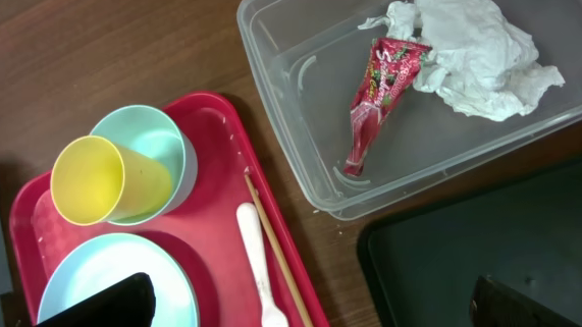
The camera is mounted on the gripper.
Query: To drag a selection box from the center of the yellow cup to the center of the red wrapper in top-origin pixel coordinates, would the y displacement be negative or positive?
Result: negative
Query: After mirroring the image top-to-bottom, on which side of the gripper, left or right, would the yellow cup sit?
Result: left
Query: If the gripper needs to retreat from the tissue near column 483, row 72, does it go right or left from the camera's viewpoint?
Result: left
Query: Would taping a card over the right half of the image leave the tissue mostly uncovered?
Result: no
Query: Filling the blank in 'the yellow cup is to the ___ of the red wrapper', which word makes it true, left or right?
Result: left
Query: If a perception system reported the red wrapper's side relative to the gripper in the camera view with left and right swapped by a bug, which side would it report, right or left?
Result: left
